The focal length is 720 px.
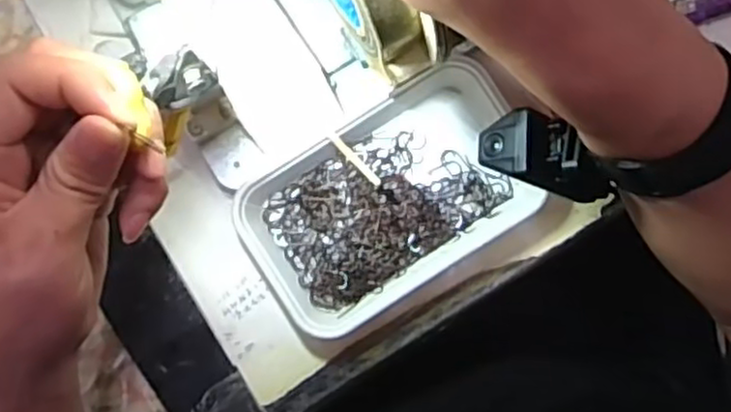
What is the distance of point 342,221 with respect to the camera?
452mm

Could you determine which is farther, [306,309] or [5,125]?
[306,309]

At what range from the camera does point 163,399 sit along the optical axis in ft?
1.52

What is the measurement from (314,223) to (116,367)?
0.526 ft

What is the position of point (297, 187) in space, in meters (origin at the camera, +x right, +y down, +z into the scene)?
(-0.043, -0.012, 0.455)

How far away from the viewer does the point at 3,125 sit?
27.2 cm

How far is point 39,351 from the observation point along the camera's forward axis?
300mm

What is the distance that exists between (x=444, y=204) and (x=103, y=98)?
237mm

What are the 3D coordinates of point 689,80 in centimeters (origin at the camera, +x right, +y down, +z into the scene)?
(12.5, -4.8, 27.8)

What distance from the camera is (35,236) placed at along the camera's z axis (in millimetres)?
279

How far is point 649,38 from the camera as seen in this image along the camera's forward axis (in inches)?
10.11

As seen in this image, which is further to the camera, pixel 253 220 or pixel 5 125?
pixel 253 220

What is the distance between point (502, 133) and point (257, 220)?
176mm

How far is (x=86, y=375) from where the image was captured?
0.46m

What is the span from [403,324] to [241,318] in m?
0.10

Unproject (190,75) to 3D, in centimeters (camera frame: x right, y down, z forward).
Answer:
(-7.9, -5.8, 32.4)

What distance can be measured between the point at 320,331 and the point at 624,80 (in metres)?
0.24

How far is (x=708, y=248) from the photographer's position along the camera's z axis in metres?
0.34

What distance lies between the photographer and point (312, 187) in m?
0.45

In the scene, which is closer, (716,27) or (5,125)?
(5,125)
